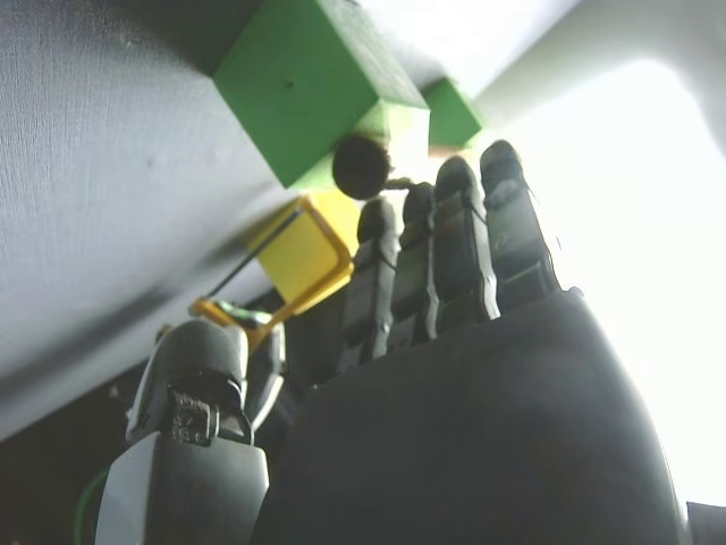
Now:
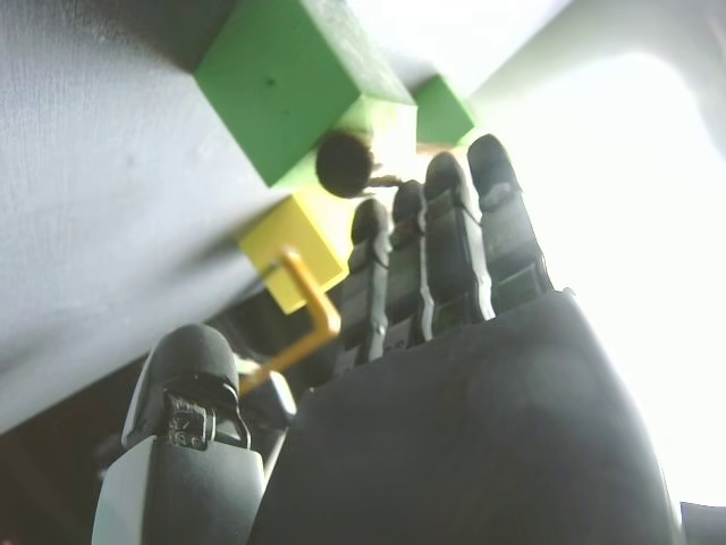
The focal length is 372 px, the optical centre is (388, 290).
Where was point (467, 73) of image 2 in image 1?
[475, 75]
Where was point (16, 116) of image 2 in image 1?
[44, 119]
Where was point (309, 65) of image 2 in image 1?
[327, 69]
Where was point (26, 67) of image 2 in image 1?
[56, 71]
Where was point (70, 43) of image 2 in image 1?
[99, 48]
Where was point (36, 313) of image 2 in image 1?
[52, 313]
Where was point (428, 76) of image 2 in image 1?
[436, 78]
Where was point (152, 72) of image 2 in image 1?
[174, 76]
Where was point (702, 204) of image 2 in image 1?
[709, 205]
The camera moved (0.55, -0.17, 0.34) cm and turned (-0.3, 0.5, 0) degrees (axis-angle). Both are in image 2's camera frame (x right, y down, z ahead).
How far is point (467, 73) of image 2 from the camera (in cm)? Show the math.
Same point in image 1: (475, 75)
Lens distortion: small
Corrected for the turn = (475, 75) rotated by (0.3, -0.5, 0) degrees = (472, 73)
Shift in x = 472 - 467 = 5 px, too small to triangulate
Estimated depth ≈ 42.5 cm
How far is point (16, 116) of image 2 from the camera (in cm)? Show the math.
Same point in image 1: (44, 119)
Lens distortion: too large to triangulate
Estimated depth ≈ 13.3 cm
